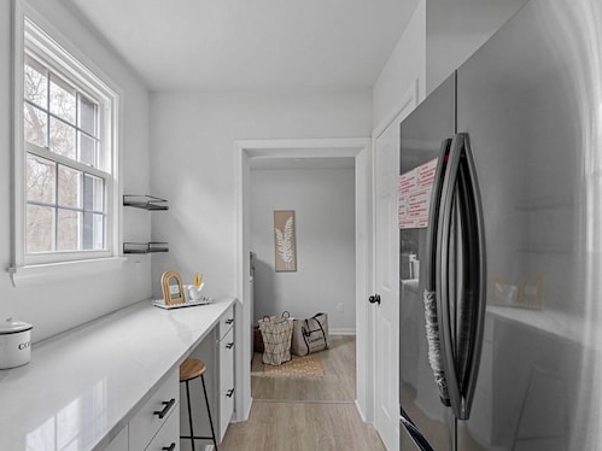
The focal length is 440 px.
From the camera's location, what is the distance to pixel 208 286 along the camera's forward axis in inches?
128

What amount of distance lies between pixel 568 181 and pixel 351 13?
1797 mm

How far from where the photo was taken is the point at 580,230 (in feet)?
2.15

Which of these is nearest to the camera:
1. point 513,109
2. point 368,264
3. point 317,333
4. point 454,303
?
point 513,109

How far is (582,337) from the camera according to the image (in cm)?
66

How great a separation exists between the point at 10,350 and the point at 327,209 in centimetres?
432

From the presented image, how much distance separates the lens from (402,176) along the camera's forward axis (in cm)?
154

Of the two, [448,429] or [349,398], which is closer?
[448,429]

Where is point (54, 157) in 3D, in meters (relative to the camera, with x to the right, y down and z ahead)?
(-1.14, -0.32, 2.00)

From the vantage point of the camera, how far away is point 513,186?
0.82m

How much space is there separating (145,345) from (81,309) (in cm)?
57

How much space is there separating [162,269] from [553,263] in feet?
9.65

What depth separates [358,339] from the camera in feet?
11.0

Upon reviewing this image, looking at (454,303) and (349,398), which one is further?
(349,398)

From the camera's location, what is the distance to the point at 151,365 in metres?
1.56

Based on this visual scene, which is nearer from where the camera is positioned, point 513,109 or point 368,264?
point 513,109

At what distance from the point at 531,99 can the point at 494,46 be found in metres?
0.19

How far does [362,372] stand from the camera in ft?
10.8

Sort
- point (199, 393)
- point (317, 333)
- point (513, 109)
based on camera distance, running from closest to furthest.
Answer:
point (513, 109) → point (199, 393) → point (317, 333)

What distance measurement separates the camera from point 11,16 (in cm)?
163

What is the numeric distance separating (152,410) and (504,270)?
1186 mm

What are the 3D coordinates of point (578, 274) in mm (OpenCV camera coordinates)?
(396, 70, 660)

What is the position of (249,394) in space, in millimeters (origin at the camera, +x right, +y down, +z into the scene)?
(-392, 1270, 3320)
